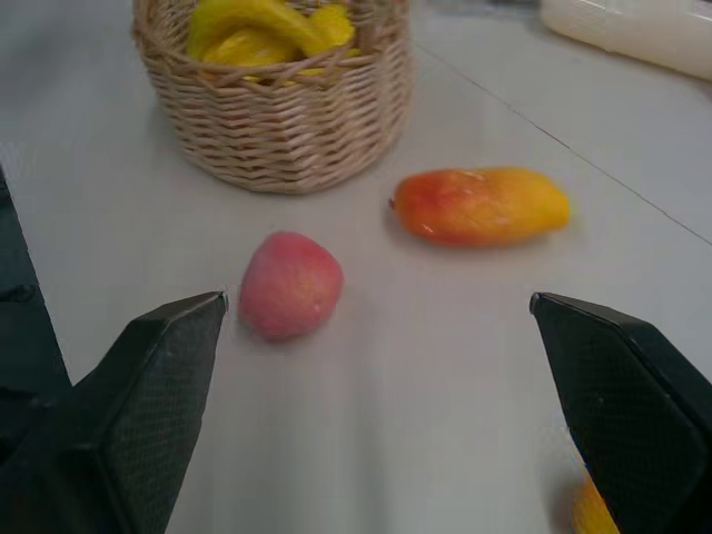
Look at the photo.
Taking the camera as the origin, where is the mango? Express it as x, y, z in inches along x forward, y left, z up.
(10.8, -3.5, 1.5)
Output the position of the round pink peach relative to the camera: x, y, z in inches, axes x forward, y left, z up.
(9.5, 1.2, -0.4)
